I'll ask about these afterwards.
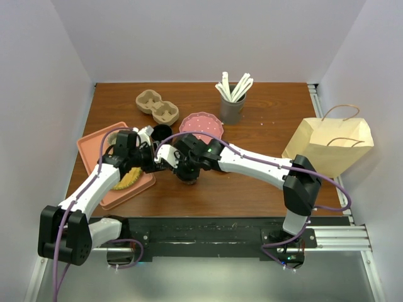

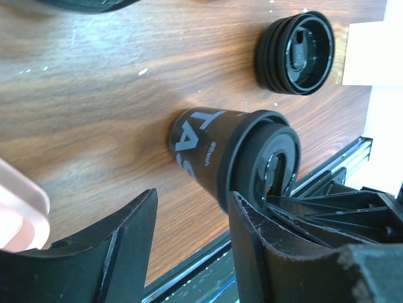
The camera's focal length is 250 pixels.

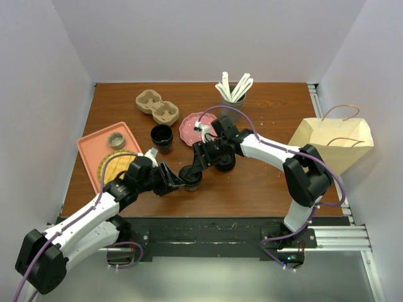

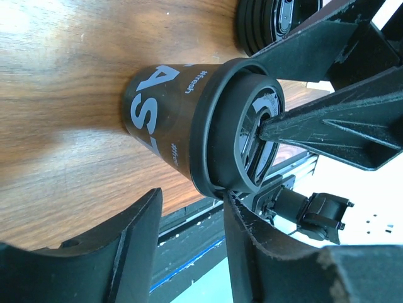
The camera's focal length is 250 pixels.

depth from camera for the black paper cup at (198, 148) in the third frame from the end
~7.9 inches.

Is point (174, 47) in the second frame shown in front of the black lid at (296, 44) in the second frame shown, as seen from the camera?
Yes.

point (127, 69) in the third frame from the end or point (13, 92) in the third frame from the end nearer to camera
Point (13, 92) in the third frame from the end.

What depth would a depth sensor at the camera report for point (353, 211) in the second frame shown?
~6.3 inches.

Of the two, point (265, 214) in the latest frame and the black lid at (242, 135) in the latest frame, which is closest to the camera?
The black lid at (242, 135) in the latest frame.

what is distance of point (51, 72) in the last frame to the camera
~5.9 inches.

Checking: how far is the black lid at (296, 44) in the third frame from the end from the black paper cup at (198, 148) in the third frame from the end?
~7.3 inches.

